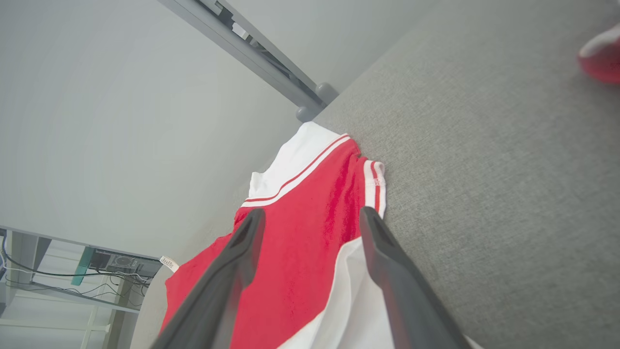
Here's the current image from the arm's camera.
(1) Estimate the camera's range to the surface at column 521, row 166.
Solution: The depth is 12.1 cm.
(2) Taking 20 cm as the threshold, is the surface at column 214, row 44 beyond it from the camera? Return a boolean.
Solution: True
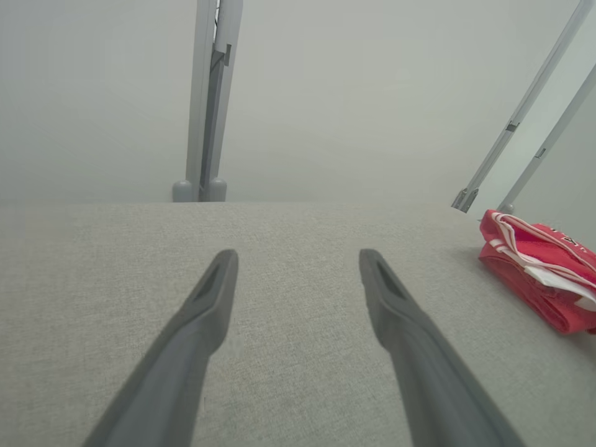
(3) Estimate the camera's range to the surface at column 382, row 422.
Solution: The depth is 17.9 cm.
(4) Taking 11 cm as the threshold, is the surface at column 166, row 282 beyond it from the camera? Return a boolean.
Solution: True
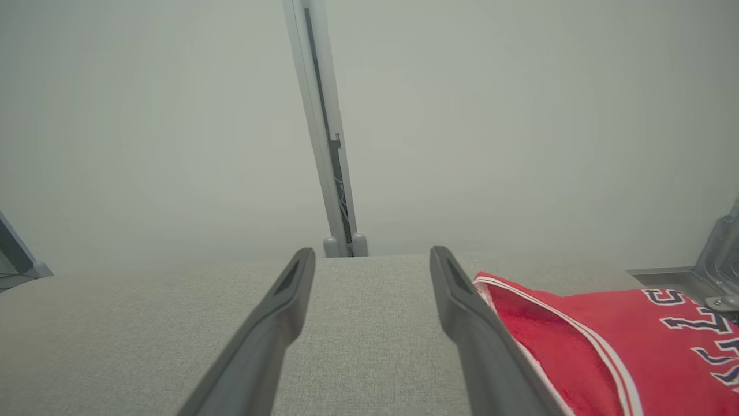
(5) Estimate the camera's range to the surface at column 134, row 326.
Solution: The depth is 34.1 cm.
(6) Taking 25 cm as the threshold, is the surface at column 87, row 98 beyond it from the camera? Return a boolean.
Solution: True
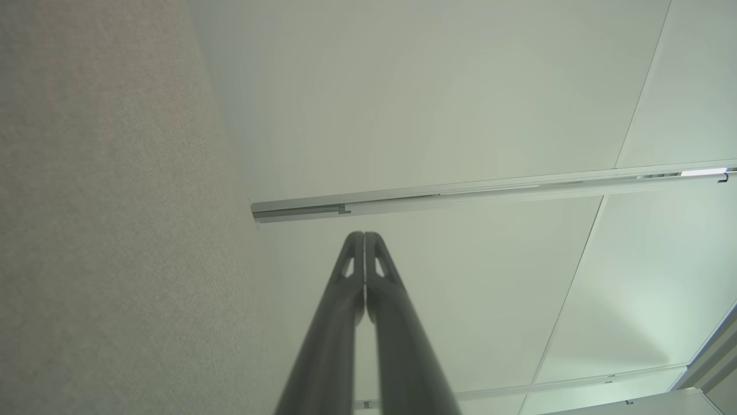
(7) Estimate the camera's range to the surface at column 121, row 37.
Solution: The depth is 18.6 cm.
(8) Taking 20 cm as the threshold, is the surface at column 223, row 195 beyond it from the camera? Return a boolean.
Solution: True
